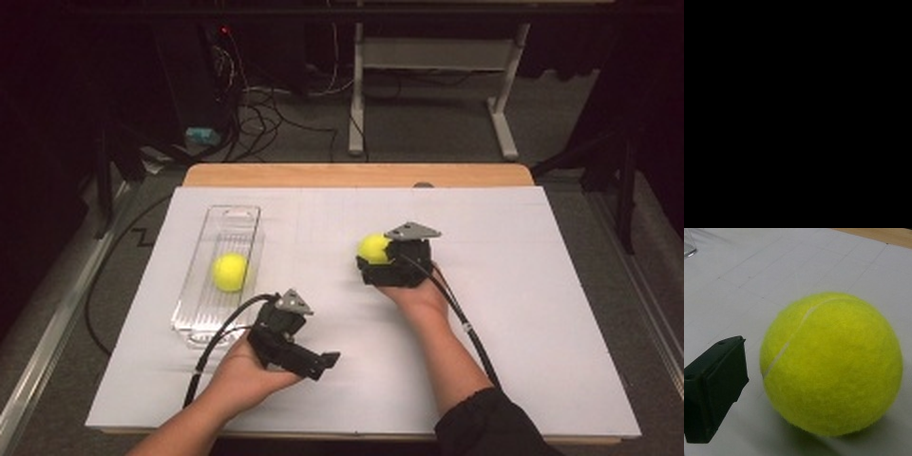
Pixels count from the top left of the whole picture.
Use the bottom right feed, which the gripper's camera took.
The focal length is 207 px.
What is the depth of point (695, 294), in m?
0.189
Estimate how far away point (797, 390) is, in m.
0.074
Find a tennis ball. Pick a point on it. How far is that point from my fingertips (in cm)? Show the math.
Where the fingertips would meet: pixel (829, 354), depth ≈ 11.2 cm
Tennis ball: pixel (831, 363), depth ≈ 7.2 cm
Forward = object depth - fingertip depth = 7.2 - 11.2 = -4.0 cm
Right of the fingertips ≈ -0.2 cm
Down from the fingertips ≈ 0.1 cm
Distance = √(forward² + right² + down²) = √((-4.0)² + (-0.2)² + 0.1²) = 4.0 cm
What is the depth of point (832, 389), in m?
0.072
